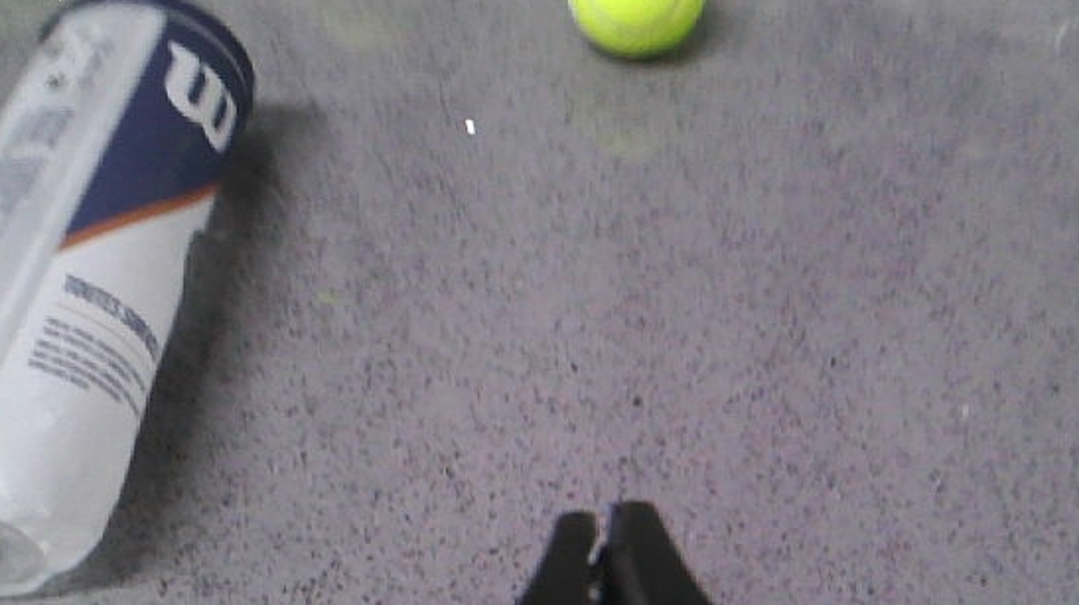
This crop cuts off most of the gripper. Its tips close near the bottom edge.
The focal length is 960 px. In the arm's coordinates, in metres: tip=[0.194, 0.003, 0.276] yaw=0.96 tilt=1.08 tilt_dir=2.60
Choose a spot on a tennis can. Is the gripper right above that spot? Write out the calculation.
Tennis can: at (89, 280)
Spot straight below the gripper: below the picture
Gap right in the picture ≈ -0.170 m
Gap up in the picture ≈ 0.153 m
Picture right, in the arm's axes = (cos(yaw), sin(yaw)) = (cos(0.96), sin(0.96)) = (0.574, 0.819)
Picture up, in the arm's axes = (-sin(yaw), cos(yaw)) = (-0.819, 0.574)
Move = gap right * picture right + gap up * picture up = -0.170 * (0.574, 0.819) + 0.153 * (-0.819, 0.574) = (-0.223, -0.051) m
Goal = tip + move = (0.194, 0.003) + (-0.223, -0.051) = (-0.029, -0.048) m
Distance to move = sqrt((-0.223)^2 + (-0.051)^2) = 0.229 m
Lined up (within 0.02 m)? 0.229 >= 0.02, so no
